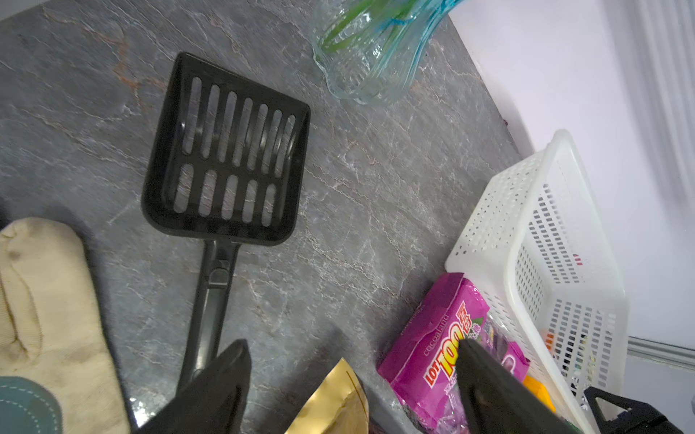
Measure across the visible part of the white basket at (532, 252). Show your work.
True size ≈ 34.5 cm
Edges: (491, 180), (626, 355)
Apparent size = √((626 − 491)² + (355 − 180)²) = 221 px
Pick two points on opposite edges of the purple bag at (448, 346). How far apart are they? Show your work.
True size ≈ 12.8 cm
Edges: (409, 407), (481, 295)
Apparent size = √((481 − 409)² + (407 − 295)²) = 133 px
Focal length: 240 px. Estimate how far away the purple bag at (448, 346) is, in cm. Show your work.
Distance from the camera = focal length × true size / apparent size = 240 × 12.8 / 133 = 23.1 cm
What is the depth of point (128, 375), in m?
0.16
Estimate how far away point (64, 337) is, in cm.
14.3
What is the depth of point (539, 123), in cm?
43.4
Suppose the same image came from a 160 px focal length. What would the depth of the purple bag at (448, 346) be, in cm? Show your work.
Distance from the camera = focal length × true size / apparent size = 160 × 12.8 / 133 = 15.4 cm
